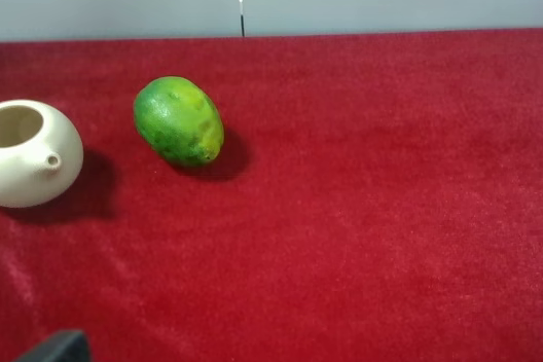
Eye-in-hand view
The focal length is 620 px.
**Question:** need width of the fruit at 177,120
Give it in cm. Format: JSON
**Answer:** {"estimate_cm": 8.0}

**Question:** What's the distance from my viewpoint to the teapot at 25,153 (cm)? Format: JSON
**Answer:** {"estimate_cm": 45.1}

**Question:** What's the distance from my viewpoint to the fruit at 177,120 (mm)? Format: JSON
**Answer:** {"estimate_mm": 491}

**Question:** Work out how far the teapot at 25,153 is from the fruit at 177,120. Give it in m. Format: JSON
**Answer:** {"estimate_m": 0.111}

